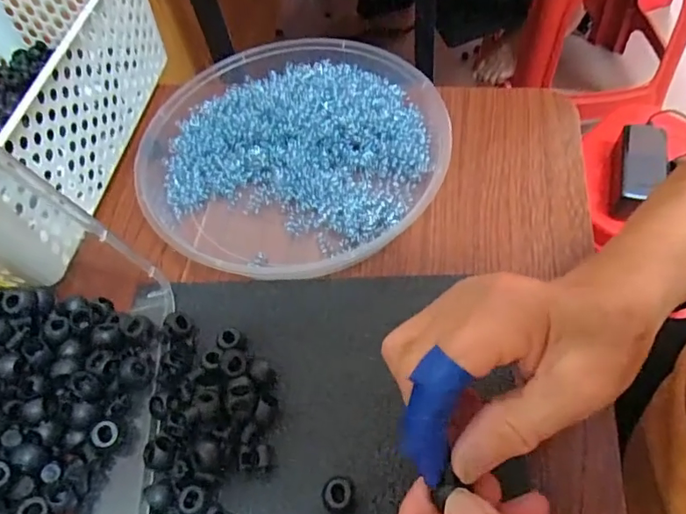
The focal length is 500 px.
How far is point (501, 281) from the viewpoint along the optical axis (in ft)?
0.660

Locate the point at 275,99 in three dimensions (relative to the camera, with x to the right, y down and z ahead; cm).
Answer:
(-5.3, -12.3, 39.6)

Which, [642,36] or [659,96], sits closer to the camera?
[659,96]

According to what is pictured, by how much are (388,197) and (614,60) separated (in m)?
1.192

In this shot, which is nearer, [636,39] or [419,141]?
[419,141]

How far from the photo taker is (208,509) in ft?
0.883

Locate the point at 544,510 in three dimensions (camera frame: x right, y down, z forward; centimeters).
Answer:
(8.9, 11.2, 22.1)

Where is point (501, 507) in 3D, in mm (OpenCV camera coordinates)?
(72, 113, 226)

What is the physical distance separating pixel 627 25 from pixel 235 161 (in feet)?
3.844

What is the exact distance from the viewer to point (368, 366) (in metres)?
0.314

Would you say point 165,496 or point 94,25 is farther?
point 94,25

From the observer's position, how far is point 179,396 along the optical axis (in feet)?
0.988

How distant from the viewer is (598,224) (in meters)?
0.673

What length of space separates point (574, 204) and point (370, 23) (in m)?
1.042

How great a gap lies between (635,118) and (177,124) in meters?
0.640

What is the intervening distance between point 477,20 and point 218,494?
1.013 m

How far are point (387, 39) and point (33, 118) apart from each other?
3.719 ft

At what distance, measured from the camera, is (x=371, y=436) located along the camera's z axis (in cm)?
28.6

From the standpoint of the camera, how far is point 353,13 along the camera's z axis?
1.217 metres

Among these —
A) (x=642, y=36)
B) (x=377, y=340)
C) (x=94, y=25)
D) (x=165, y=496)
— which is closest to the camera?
(x=165, y=496)

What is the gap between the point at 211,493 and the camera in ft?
0.897

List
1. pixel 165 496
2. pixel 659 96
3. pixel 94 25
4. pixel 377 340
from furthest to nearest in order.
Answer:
1. pixel 659 96
2. pixel 94 25
3. pixel 377 340
4. pixel 165 496

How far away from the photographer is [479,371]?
19.2 centimetres
